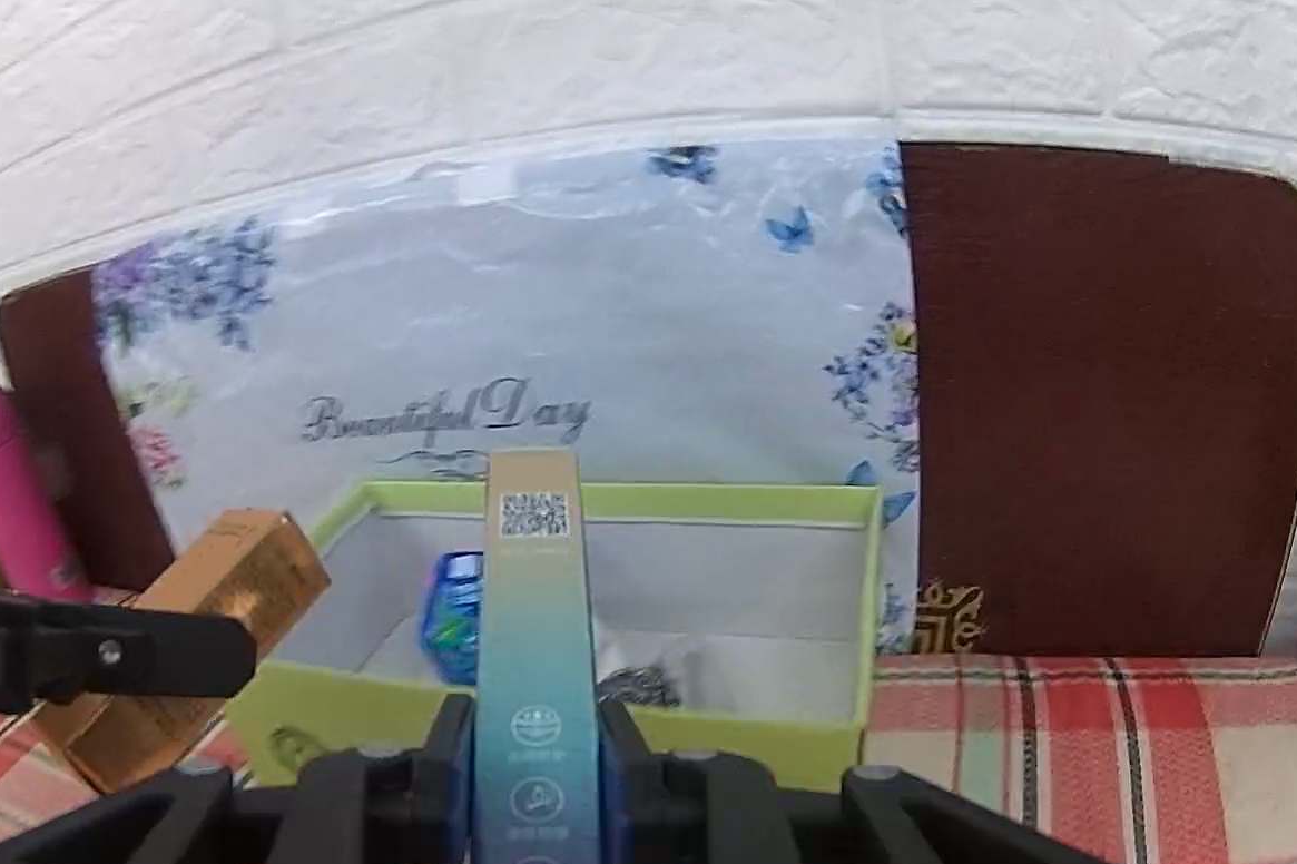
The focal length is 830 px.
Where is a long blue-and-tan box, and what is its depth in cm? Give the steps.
Position in the image: (534, 686)
Opposite edges: (478, 696), (597, 696)
Size in pixels = 597 - 478 = 119 px
Actual size ~ 1.9 cm
Depth = focal length * actual size / size in pixels = 830 * 1.9 / 119 = 13.3 cm
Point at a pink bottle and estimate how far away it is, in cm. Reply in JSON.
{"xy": [6, 491], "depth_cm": 54.7}
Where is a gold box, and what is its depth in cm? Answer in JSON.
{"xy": [254, 573], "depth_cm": 18.7}
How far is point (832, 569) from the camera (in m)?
0.374
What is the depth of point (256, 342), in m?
0.453
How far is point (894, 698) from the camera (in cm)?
35.4
